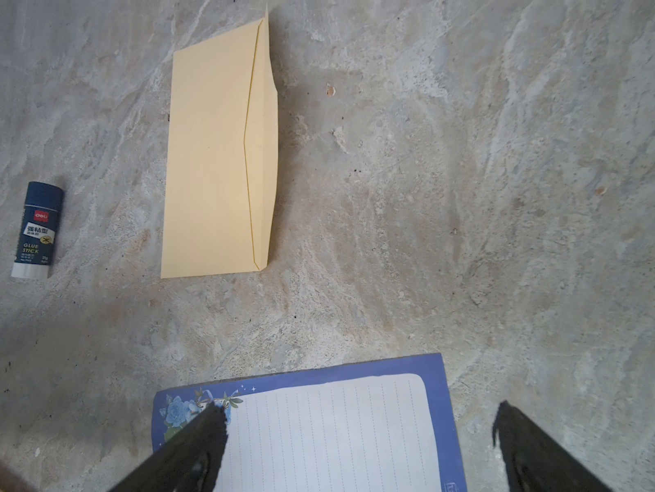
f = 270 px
- Dragging a cursor across the photo from the right edge to the left edge, which would it pass first, the envelope or the dark blue cap at column 44, row 195? Format: JSON
- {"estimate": "the envelope"}
- Which side border of the image, right or left, has more space between it and the envelope? Format: JSON
- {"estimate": "right"}
- Would a gripper nudging the dark blue cap at column 44, row 195 straight to the image's vertical midline push it left or right? Format: JSON
- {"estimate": "right"}
